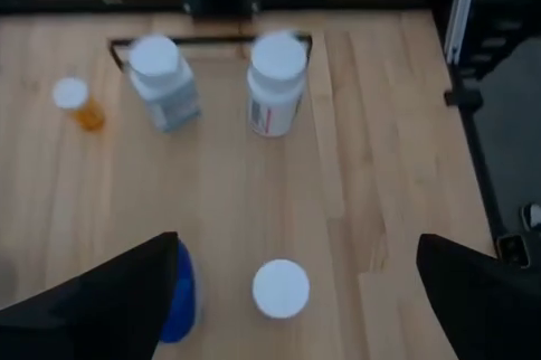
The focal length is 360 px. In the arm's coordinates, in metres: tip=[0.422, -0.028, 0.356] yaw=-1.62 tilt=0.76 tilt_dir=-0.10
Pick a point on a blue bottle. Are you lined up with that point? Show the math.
Blue bottle: at (182, 313)
Going straight down, the gripper lands at: (281, 303)
Gap right in the picture ≈ -0.062 m
Gap up in the picture ≈ -0.007 m
Picture right, in the arm's axes = (cos(yaw), sin(yaw)) = (cos(-1.62), sin(-1.62)) = (-0.049, -0.999)
Picture up, in the arm's axes = (-sin(yaw), cos(yaw)) = (0.999, -0.049)
Move = gap right × picture right + gap up × picture up = -0.062 × (-0.049, -0.999) + (-0.007) × (0.999, -0.049) = (-0.004, 0.062) m
Target = tip + move = (0.422, -0.028) + (-0.004, 0.062) = (0.418, 0.034) m
Distance to move = √((-0.004)² + 0.062²) = 0.062 m
Lined up (within 0.02 m)? 0.062 ≥ 0.02, so no
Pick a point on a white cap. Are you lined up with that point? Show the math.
White cap: at (282, 283)
Going straight down, the gripper lands at: (281, 303)
Gap right in the picture ≈ 0.001 m
Gap up in the picture ≈ 0.013 m
Picture right, in the arm's axes = (cos(yaw), sin(yaw)) = (cos(-1.62), sin(-1.62)) = (-0.049, -0.999)
Picture up, in the arm's axes = (-sin(yaw), cos(yaw)) = (0.999, -0.049)
Move = gap right × picture right + gap up × picture up = 0.001 × (-0.049, -0.999) + 0.013 × (0.999, -0.049) = (0.013, -0.002) m
Target = tip + move = (0.422, -0.028) + (0.013, -0.002) = (0.435, -0.030) m
Distance to move = √(0.013² + (-0.002)²) = 0.013 m
Lined up (within 0.02 m)? 0.013 < 0.02, so yes
